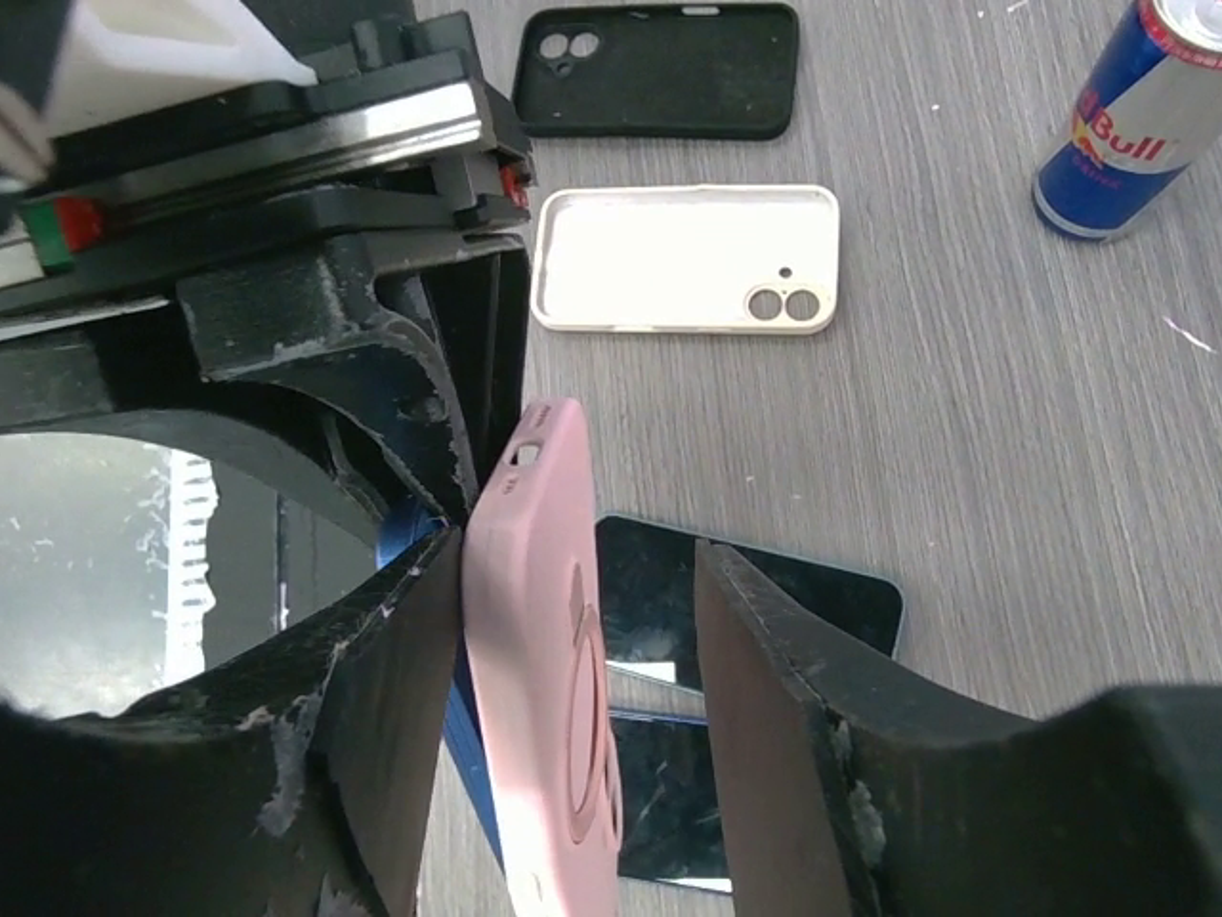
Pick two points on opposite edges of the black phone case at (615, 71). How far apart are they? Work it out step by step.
True size ≈ 15.1 cm
Edge pixels: (518, 71), (795, 71)
Size in the image = 795 - 518 = 277 px
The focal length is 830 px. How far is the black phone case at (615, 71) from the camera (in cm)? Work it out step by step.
Depth = focal length * true size / size in the image = 830 * 15.1 / 277 = 45.2 cm
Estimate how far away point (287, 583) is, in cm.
43.2
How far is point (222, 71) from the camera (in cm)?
8.5
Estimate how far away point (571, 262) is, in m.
0.432
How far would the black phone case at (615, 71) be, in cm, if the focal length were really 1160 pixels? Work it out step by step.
Depth = focal length * true size / size in the image = 1160 * 15.1 / 277 = 63.2 cm
